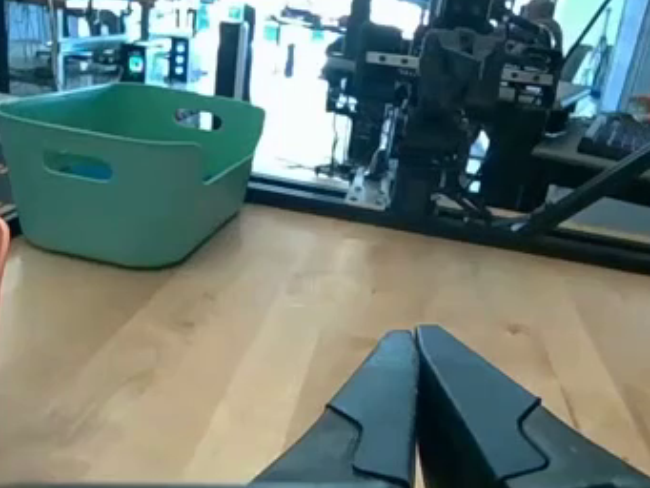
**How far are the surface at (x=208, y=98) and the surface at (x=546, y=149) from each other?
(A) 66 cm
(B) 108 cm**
(A)

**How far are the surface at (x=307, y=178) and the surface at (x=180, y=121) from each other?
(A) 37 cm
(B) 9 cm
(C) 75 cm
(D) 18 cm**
(D)

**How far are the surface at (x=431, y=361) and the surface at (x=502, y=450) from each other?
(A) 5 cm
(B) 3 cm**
(B)

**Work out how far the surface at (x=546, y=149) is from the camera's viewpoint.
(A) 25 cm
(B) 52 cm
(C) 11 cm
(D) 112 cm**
(D)

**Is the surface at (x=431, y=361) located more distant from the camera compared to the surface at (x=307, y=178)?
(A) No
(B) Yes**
(A)

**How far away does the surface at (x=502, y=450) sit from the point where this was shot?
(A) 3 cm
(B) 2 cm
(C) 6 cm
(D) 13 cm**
(C)

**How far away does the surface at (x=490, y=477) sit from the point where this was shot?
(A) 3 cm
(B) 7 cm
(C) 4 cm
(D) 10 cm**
(B)

